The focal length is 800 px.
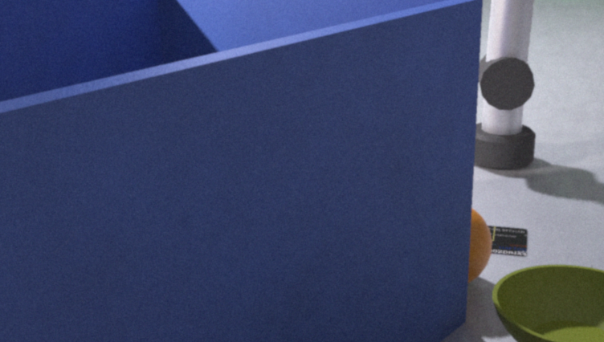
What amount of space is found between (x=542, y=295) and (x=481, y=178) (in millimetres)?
272

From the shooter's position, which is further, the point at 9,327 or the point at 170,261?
the point at 170,261

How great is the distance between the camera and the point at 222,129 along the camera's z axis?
33.0 cm

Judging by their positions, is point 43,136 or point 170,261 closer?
point 43,136

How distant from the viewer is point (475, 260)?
566 mm

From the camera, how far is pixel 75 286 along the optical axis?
0.951 feet

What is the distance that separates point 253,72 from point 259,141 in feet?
0.10

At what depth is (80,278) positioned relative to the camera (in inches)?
11.45

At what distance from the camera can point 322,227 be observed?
1.306 feet

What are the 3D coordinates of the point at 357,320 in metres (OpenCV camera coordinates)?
(0.030, 0.083, 0.441)

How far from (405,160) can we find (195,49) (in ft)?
0.84

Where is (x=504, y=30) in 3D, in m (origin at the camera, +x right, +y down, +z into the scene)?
(0.202, -0.140, 0.793)

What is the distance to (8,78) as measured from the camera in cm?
56.4

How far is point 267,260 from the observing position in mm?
370

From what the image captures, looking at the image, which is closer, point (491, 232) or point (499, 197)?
point (491, 232)

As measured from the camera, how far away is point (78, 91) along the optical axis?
278 millimetres

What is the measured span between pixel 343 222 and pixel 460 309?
16.7 centimetres
